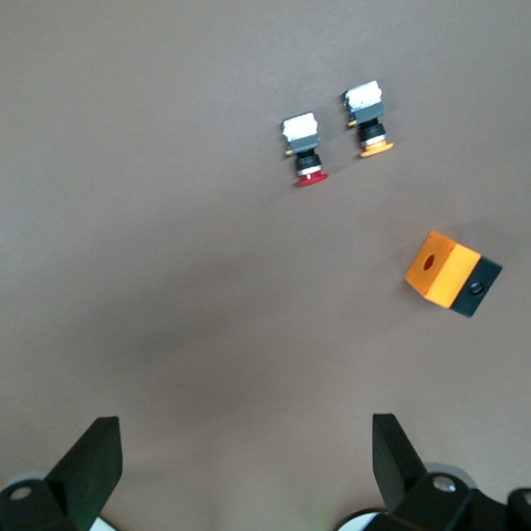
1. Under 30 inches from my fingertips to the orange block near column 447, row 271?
yes
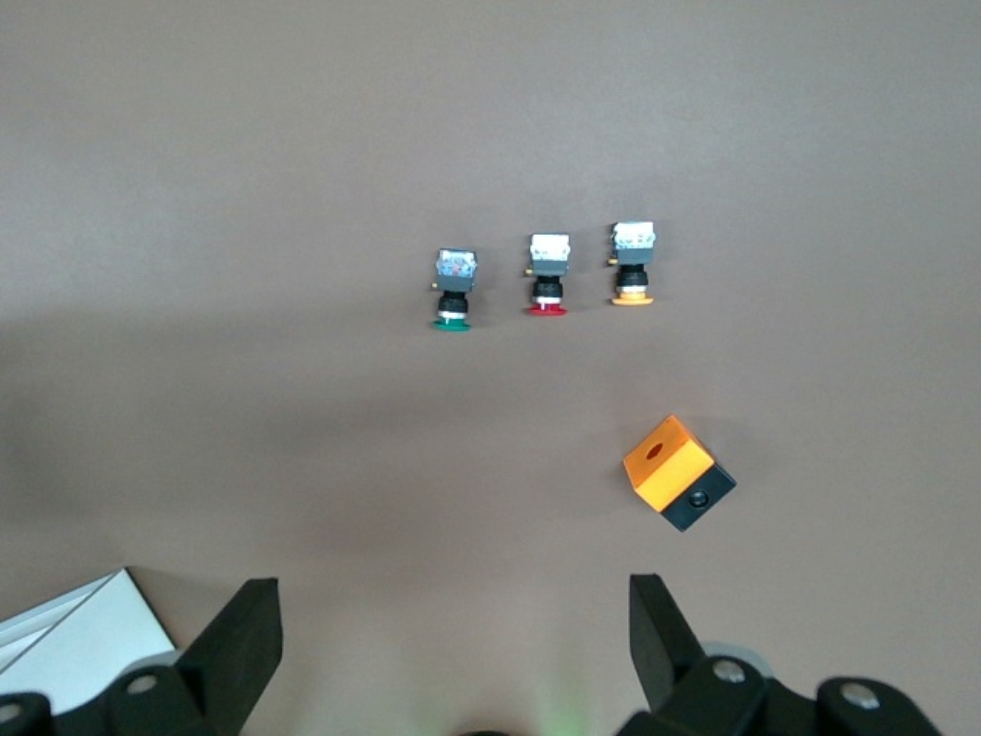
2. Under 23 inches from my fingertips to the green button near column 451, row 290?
yes
